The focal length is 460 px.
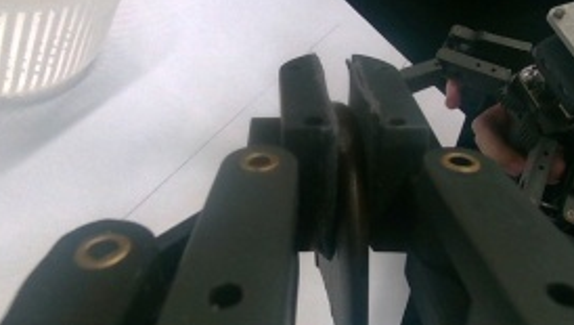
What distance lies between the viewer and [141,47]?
13.57 inches

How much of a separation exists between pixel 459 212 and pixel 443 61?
260mm

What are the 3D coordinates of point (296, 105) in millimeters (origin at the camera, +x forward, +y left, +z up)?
(95, -2, 12)

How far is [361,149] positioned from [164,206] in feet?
0.720

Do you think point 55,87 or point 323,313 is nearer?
point 55,87

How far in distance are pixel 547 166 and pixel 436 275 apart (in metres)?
0.229

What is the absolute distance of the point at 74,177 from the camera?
0.270 meters

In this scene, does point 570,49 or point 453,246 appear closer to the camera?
point 453,246

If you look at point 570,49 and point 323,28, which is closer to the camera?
point 570,49

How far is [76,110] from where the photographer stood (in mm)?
291

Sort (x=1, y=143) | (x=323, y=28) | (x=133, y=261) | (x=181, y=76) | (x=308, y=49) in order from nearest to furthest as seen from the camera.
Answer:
(x=133, y=261) → (x=1, y=143) → (x=181, y=76) → (x=308, y=49) → (x=323, y=28)

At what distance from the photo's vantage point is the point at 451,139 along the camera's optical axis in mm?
532

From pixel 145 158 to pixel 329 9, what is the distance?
0.321 m

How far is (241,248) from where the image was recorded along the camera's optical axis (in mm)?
62

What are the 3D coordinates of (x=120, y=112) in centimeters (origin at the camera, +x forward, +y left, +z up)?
(30.8, 11.1, 3.4)

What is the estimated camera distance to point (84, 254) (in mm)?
63

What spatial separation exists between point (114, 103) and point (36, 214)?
0.091 m

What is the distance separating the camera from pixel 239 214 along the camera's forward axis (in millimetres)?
69

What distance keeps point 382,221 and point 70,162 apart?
23.5 centimetres

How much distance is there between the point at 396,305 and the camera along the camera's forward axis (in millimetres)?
360

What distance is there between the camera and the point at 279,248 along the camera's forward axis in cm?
6.2

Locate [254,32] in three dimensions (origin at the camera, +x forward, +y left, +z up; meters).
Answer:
(0.428, 0.031, 0.124)

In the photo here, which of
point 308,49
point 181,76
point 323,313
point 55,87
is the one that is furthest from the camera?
point 308,49
